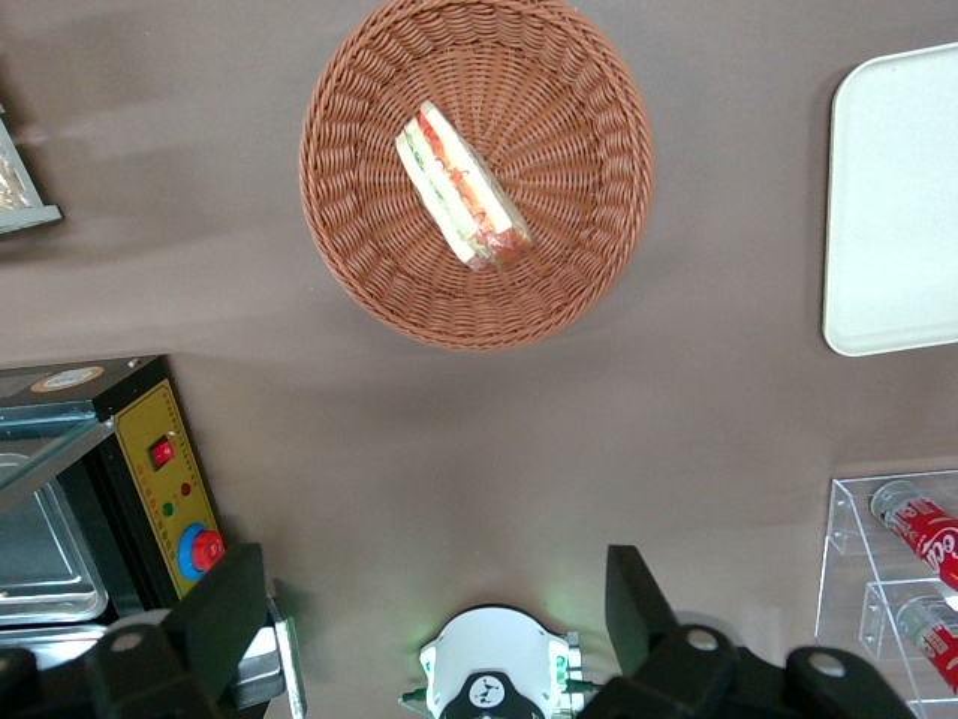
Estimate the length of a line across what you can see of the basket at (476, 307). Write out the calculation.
Physical span ≈ 29.2 cm
Opposite edges: (300, 175), (651, 175)
Span in pixels = 651 - 300 = 351 px
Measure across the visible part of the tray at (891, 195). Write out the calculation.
Physical span ≈ 26.5 cm
Opposite edges: (889, 56), (889, 351)
Span in pixels = 351 - 56 = 295 px
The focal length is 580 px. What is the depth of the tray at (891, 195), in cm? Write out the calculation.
Distance from the camera = focal length * physical span / span in pixels = 580 * 26.5 / 295 = 52.1 cm
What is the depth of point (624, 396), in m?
0.605
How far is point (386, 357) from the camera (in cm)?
60.1
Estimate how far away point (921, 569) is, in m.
0.661
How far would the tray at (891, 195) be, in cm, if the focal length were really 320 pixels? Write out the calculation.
Distance from the camera = focal length * physical span / span in pixels = 320 * 26.5 / 295 = 28.7 cm
